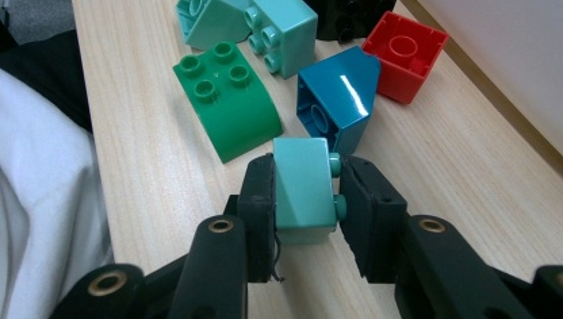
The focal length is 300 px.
Depth to point [410, 97], please. Answer in centimeters. Format: JSON
Answer:
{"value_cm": 13.6}
What's the as-the-crow-flies distance from point [18, 219] to point [551, 150]? Answer in centimeters. Format: JSON
Answer:
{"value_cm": 26.8}
From point [410, 97], how far is point [416, 156]? Answer in centimeters. Format: JSON
Answer:
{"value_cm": 2.7}
What's the distance from my viewpoint to point [416, 156]? Answer in centimeters. Format: JSON
Answer:
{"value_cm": 13.3}
Which is closer to where the photo was taken from, point [551, 150] or point [84, 196]? Format: JSON
Answer:
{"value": "point [551, 150]"}
Please identify which of point [261, 99] and point [195, 47] is nearest the camera. Format: JSON
Answer:
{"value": "point [261, 99]"}
Camera-to-point [18, 219] range? Answer in centimeters. Format: JSON
Answer:
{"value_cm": 15.7}
Could you work out the distance between point [84, 196] and point [261, 99]? Answer in centimeters. Format: JSON
Answer:
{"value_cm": 11.8}
